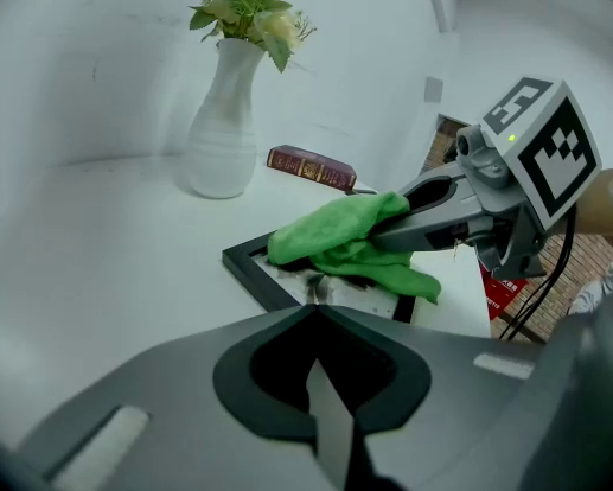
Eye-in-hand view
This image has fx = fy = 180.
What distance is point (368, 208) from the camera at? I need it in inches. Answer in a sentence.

Relative to the camera, point (368, 208) sits at a depth of 5.4in.

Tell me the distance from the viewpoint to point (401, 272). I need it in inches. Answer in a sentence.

In camera coordinates, point (401, 272) has a depth of 6.3in.

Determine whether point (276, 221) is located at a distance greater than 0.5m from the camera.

No.

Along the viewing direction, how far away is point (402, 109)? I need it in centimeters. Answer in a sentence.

Looking through the camera, point (402, 109) is about 90.9cm away.

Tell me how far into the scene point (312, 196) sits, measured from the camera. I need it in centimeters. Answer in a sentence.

In this image, the depth of point (312, 196) is roughly 33.0cm.

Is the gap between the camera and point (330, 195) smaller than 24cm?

No.

